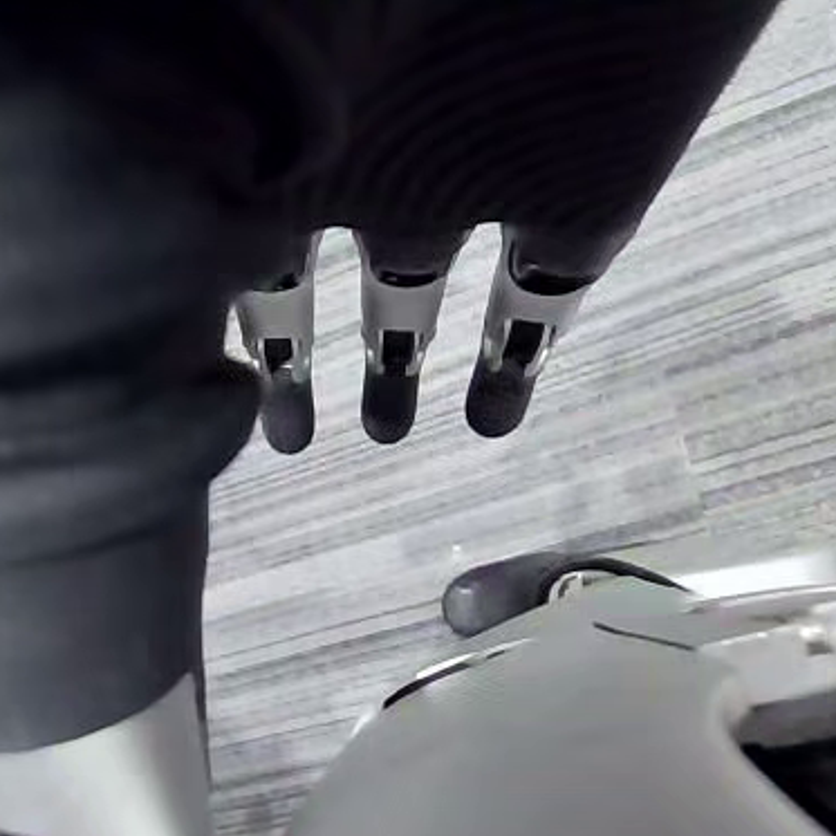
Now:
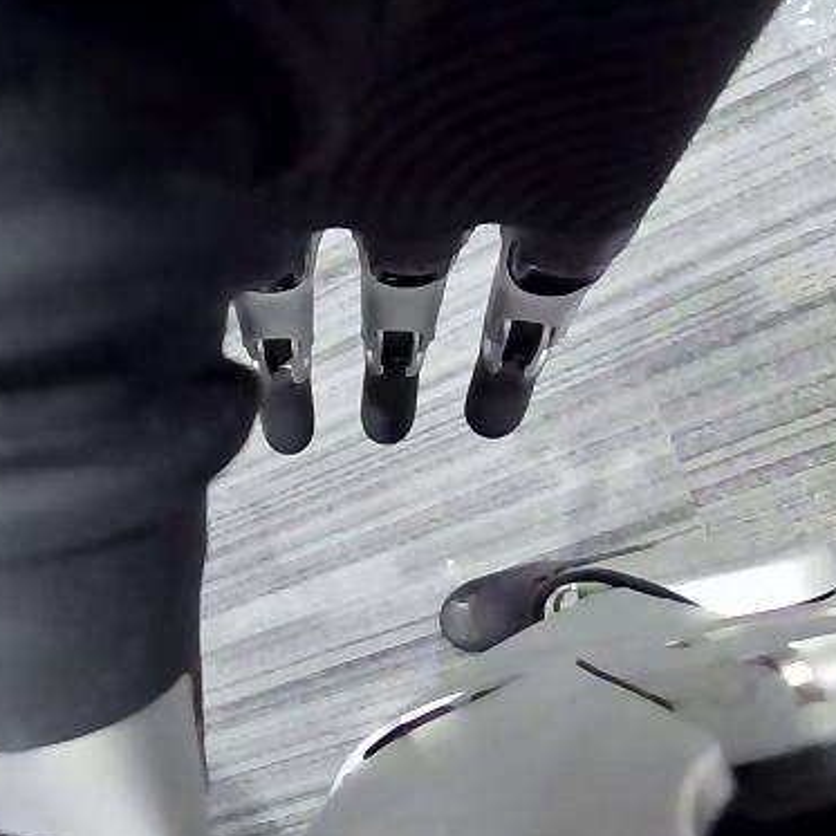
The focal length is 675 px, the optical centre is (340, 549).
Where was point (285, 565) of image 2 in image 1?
[289, 541]
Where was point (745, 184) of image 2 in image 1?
[777, 192]
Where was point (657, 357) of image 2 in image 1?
[677, 358]
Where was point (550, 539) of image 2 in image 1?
[557, 531]
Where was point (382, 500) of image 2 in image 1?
[391, 482]
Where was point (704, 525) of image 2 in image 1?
[710, 528]
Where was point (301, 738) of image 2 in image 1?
[294, 712]
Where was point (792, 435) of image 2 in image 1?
[803, 445]
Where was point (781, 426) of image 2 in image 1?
[793, 435]
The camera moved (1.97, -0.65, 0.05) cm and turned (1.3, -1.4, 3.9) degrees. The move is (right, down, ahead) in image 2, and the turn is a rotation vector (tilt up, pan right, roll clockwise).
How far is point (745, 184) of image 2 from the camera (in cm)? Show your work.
In image 1: (777, 192)
Lens distortion: small
With the camera's turn undone = (777, 192) rotated by (-1.3, 1.4, -3.9) degrees = (770, 177)
Disparity in x = 770 - 745 = 25 px
Pixels from centre = 770 - 340 = 430 px
Depth = (focal length × move right - pixels from centre × move ahead) / disparity = (675 × 1.97 - 430 × 0.05) / 25 = (1329.75 - 21.5) / 25 = 1308.25 / 25 = 52.3 cm
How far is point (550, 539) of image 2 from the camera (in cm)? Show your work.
In image 1: (557, 531)
Lens distortion: small
With the camera's turn undone = (557, 531) rotated by (-1.3, 1.4, -3.9) degrees = (574, 531)
Disparity in x = 574 - 550 = 24 px
Pixels from centre = 574 - 340 = 234 px
Depth = (focal length × move right - pixels from centre × move ahead) / disparity = (675 × 1.97 - 234 × 0.05) / 24 = (1329.75 - 11.7) / 24 = 1318.05 / 24 = 54.9 cm
